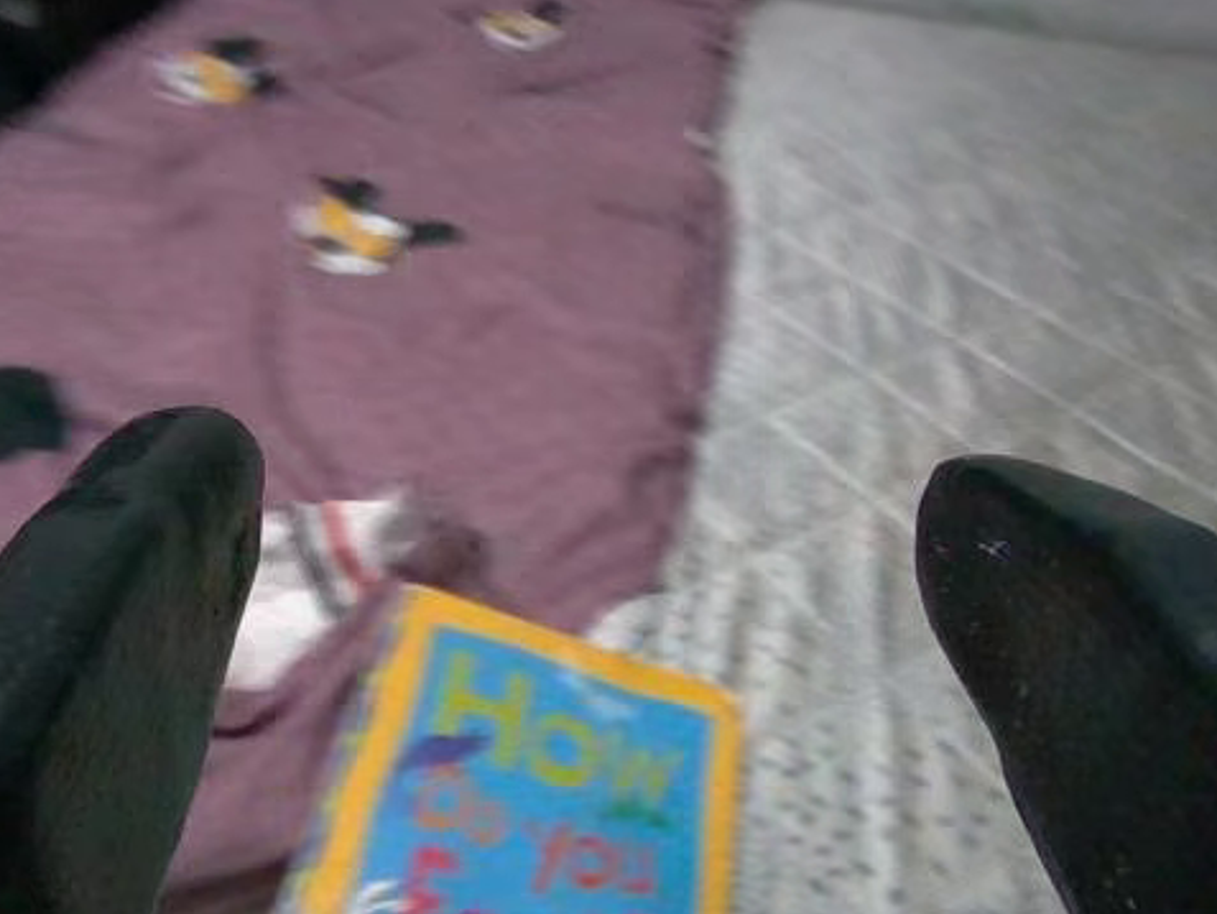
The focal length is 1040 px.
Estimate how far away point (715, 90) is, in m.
1.083
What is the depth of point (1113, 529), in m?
0.077
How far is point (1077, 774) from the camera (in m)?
0.076
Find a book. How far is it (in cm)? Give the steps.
Pixel: (511, 866)
Endpoints: (324, 808), (731, 842)
Apparent size = √((731 − 324)² + (842 − 808)²) = 408 px
Actual size ≈ 17.5 cm
Depth = focal length × actual size / apparent size = 1040 × 17.5 / 408 = 44.6 cm
